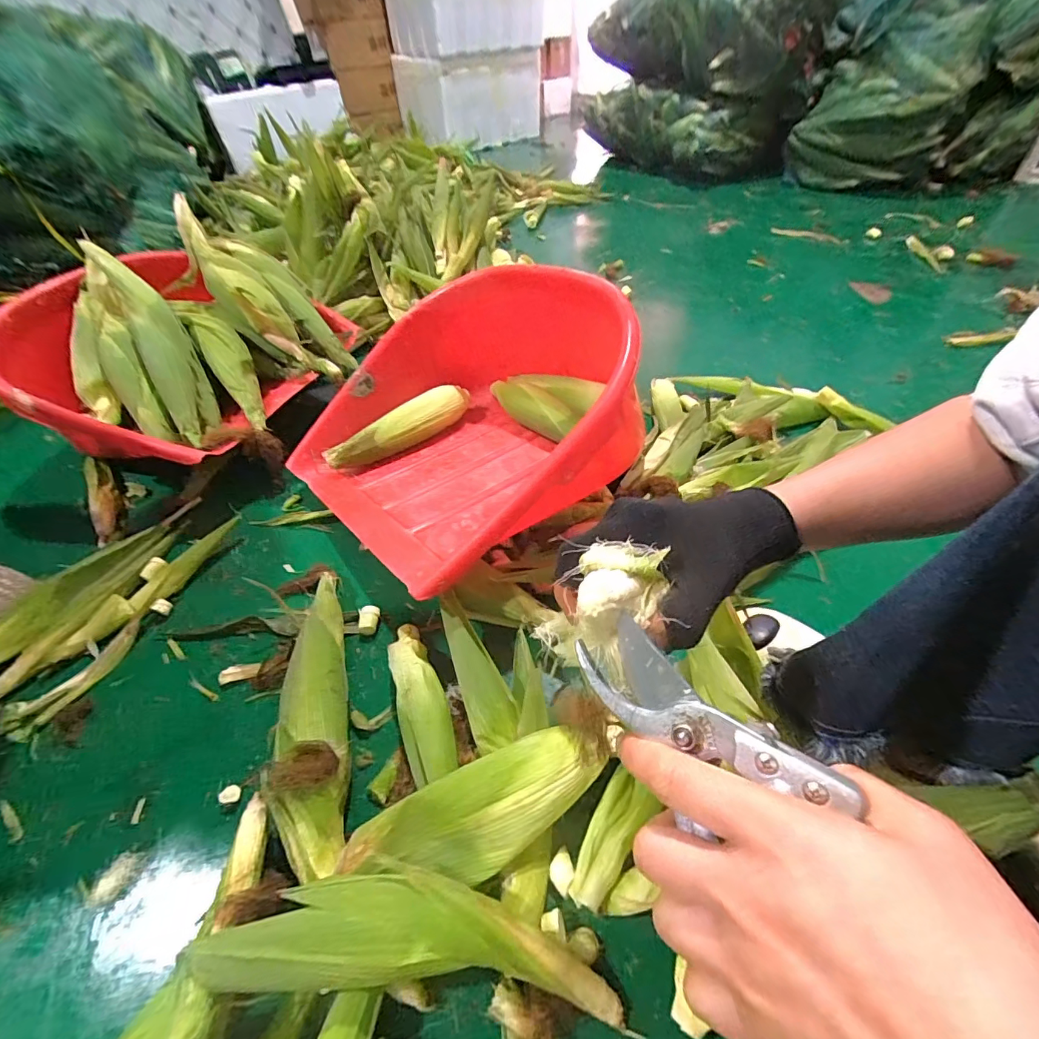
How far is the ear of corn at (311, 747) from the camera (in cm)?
48.7
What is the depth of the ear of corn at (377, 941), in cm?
34.2
